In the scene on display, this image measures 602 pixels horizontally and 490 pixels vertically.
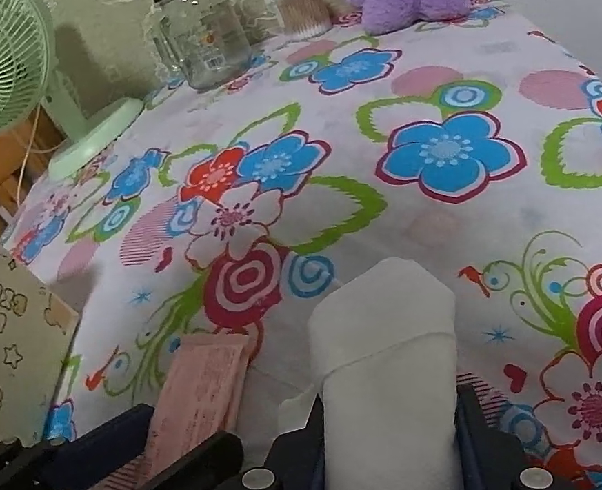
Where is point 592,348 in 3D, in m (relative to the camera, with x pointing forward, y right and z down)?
(0.115, 0.097, 0.034)

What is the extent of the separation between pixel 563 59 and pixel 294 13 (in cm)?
32.3

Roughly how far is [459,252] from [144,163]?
32.4 centimetres

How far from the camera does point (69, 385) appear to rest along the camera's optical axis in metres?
0.217

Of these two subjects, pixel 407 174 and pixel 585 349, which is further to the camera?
pixel 407 174

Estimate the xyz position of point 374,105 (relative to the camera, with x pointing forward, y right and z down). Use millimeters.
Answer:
(287, 49, -100)

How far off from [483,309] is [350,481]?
0.091 m

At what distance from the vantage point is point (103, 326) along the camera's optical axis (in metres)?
0.238

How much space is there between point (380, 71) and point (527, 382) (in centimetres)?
28.3

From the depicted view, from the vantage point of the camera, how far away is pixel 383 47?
37.2cm

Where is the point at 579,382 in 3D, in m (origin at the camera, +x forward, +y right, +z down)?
(0.110, 0.089, 0.044)

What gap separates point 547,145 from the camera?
0.194m

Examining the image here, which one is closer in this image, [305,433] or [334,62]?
[305,433]

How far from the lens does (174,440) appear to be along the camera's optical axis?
0.491 feet

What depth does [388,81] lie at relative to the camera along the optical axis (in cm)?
31.0

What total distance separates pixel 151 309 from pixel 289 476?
16.9cm

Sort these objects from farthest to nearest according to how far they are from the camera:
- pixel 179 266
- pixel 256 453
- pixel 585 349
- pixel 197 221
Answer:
pixel 197 221 → pixel 179 266 → pixel 256 453 → pixel 585 349

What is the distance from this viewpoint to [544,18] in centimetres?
48.2

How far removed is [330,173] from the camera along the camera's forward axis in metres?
0.245

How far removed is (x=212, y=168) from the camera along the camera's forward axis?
1.031ft

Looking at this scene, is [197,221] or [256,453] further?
[197,221]

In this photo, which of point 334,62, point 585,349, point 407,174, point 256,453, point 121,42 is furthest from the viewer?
point 121,42

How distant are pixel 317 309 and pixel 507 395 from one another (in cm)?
6.8
